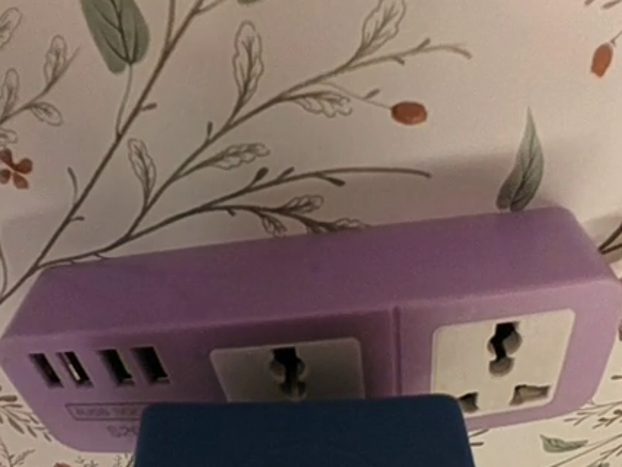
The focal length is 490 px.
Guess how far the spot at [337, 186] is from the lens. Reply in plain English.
Looking through the camera, the spot at [337, 186] is about 11.9 cm away.
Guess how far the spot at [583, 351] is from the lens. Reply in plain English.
Looking through the camera, the spot at [583, 351] is about 10.5 cm away.
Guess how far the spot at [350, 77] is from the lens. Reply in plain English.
Looking through the camera, the spot at [350, 77] is about 10.5 cm away.
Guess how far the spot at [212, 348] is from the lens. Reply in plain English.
Looking through the camera, the spot at [212, 348] is about 10.3 cm away.
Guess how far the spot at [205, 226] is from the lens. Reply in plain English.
Looking through the camera, the spot at [205, 226] is about 12.5 cm away.
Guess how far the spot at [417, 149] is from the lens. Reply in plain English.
Looking through the camera, the spot at [417, 149] is about 11.3 cm away.
